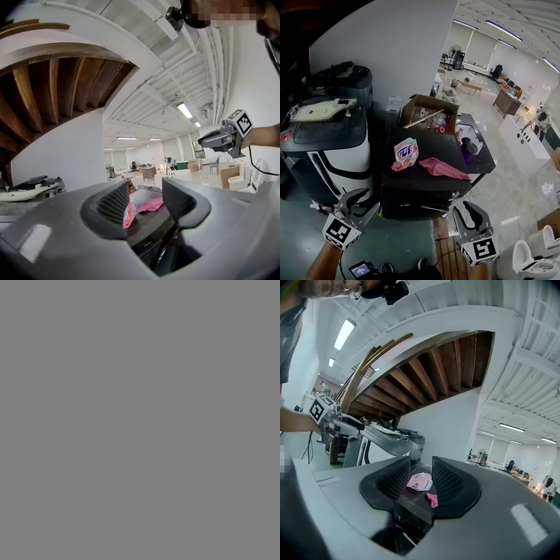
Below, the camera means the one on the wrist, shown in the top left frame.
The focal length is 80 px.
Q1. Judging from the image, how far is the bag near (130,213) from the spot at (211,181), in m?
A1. 3.66 meters

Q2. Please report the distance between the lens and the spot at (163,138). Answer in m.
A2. 5.19 meters

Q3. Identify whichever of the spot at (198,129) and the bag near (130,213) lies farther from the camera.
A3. the spot at (198,129)

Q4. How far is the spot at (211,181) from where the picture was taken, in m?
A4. 2.35 meters

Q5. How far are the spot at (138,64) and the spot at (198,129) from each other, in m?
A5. 4.93 meters

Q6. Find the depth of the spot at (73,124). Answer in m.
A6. 1.28 meters

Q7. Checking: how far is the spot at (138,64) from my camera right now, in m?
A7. 0.82 meters

